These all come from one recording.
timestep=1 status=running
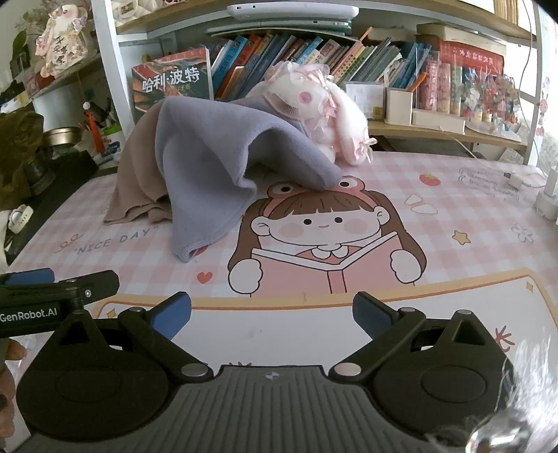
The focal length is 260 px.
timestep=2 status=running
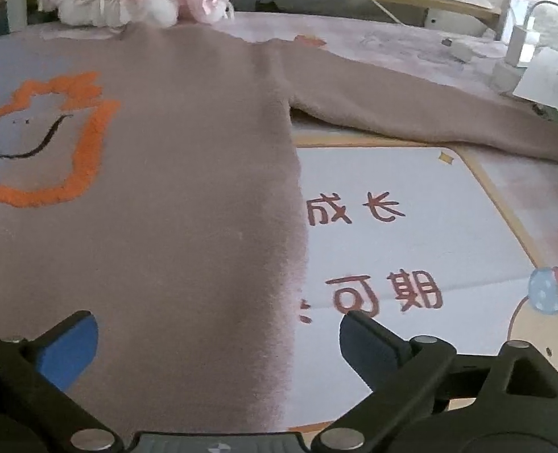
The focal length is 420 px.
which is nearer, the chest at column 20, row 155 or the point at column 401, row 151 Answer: chest at column 20, row 155
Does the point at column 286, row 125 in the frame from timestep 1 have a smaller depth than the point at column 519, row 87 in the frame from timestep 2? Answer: Yes
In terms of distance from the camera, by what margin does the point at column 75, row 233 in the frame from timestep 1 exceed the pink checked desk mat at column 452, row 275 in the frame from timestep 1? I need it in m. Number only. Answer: 0.147
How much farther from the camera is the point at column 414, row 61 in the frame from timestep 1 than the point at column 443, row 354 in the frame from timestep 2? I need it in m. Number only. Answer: 0.301
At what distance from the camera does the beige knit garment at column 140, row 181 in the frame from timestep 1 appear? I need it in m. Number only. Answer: 0.349
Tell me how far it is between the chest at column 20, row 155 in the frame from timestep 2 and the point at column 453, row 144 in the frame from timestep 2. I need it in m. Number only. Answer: 0.323
